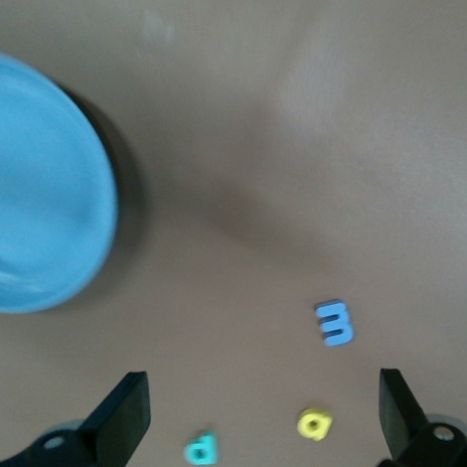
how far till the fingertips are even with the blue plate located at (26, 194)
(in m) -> 0.162 m
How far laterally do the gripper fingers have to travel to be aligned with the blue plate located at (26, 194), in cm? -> Left 20.9 cm
